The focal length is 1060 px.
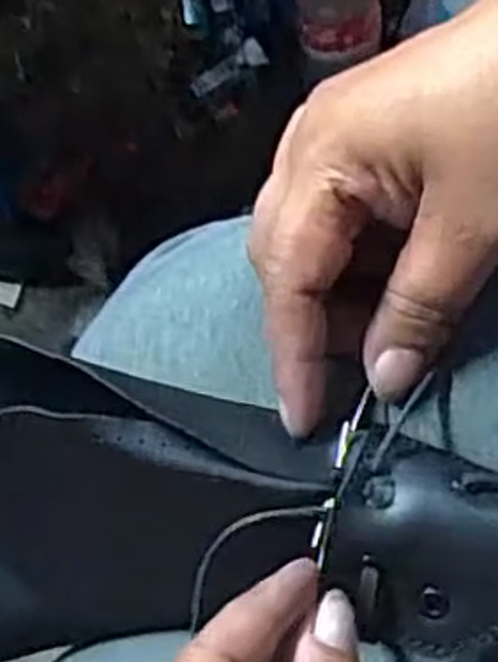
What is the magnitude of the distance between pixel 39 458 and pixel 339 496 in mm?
86

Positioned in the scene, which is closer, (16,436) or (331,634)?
(331,634)

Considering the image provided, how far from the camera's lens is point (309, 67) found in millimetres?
796

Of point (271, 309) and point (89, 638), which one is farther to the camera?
point (89, 638)

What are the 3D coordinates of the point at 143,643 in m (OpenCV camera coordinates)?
(-0.033, 0.098, 0.328)

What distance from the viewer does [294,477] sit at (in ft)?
0.94

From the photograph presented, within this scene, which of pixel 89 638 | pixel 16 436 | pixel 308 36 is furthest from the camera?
pixel 308 36

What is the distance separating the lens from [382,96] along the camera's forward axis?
273 millimetres

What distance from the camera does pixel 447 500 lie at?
284 mm

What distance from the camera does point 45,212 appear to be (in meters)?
0.79

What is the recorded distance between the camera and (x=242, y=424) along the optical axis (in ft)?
0.98

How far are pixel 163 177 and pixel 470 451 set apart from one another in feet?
1.74

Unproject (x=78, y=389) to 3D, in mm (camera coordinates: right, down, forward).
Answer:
(-46, 16, 292)

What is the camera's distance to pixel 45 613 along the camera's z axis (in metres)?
0.34

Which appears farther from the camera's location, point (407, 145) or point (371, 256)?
point (371, 256)

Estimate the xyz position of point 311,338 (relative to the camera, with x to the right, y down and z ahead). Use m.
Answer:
(0.017, 0.002, 0.290)

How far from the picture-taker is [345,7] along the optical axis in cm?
72.7

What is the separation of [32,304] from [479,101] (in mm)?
606

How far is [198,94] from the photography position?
791 millimetres

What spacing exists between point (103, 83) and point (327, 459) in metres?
0.52

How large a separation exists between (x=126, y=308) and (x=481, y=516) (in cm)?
13.7

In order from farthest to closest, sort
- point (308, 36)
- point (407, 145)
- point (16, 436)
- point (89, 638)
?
point (308, 36), point (89, 638), point (16, 436), point (407, 145)

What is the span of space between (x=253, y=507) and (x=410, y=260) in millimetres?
79
